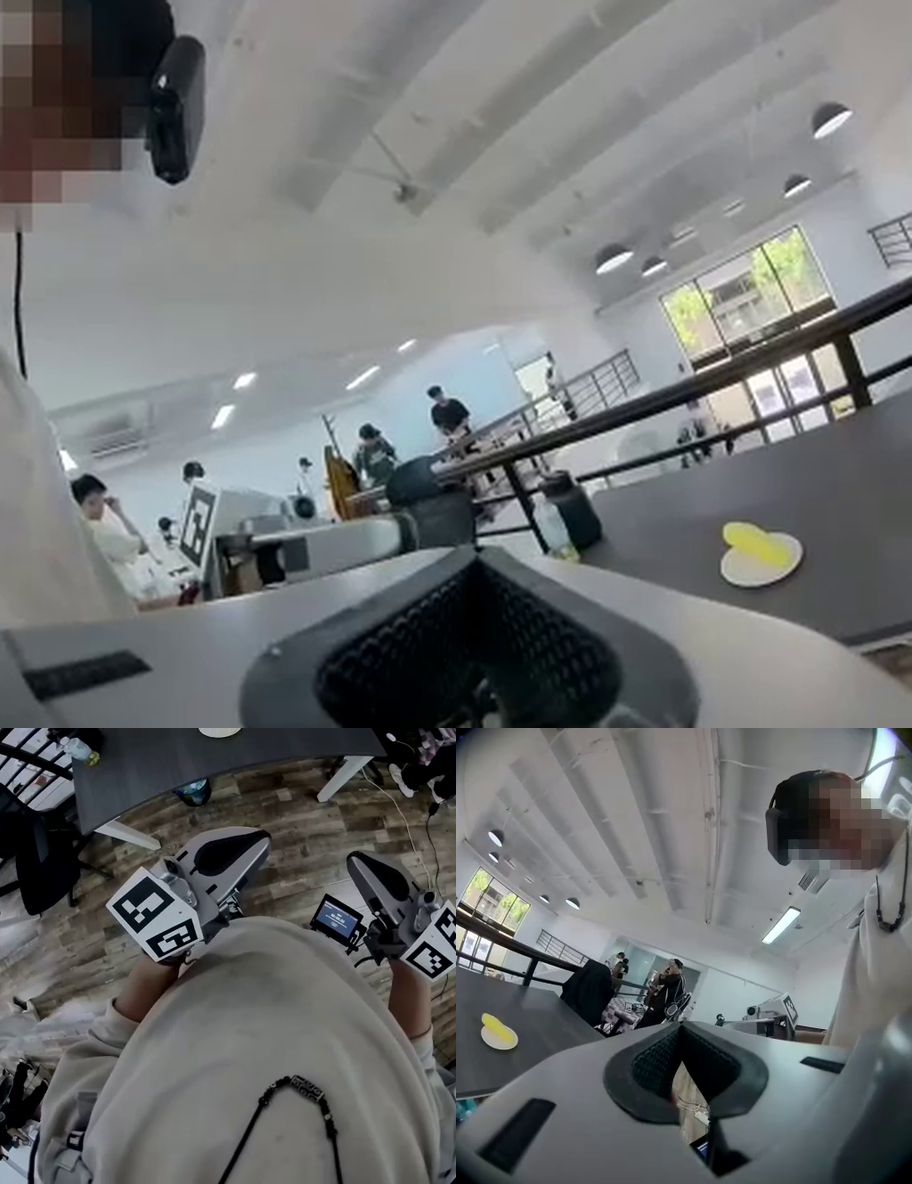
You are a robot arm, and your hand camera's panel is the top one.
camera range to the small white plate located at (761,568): 0.45m
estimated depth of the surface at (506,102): 2.61m
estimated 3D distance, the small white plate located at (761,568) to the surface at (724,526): 0.14m
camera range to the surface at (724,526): 0.59m
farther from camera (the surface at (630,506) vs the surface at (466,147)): the surface at (466,147)
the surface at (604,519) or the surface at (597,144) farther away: the surface at (597,144)
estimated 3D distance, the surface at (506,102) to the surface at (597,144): 1.19m
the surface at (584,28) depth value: 2.13m
